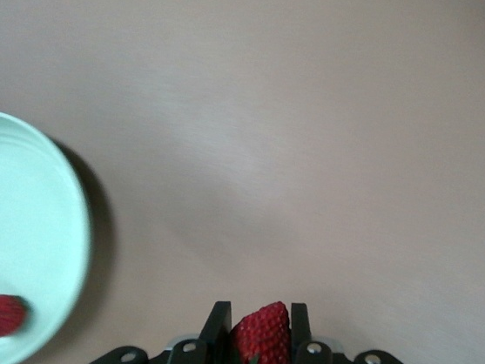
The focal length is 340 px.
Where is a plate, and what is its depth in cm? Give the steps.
Pixel: (40, 256)
Edge pixels: (45, 136), (45, 343)
Apparent size = 343 − 136 = 207 px
True size ≈ 15.1 cm
Distance = focal length × true size / apparent size = 340 × 15.1 / 207 = 24.8 cm
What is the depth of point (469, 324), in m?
0.239
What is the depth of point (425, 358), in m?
0.240
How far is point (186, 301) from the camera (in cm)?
25.6
